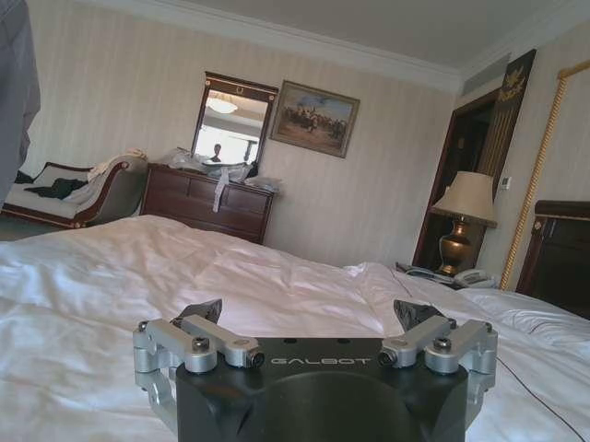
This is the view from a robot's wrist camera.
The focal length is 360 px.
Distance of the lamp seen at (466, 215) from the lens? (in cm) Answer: Looks like 236.2 centimeters.
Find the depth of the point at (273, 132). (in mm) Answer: It's roughly 3753 millimeters from the lens.
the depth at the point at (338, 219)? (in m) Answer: Close to 3.858 meters.
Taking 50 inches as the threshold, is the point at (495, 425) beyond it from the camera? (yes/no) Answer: No
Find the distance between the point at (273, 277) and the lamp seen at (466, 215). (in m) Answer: They're about 1.652 meters apart.
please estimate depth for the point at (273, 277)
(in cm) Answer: 126.9 centimeters from the camera.
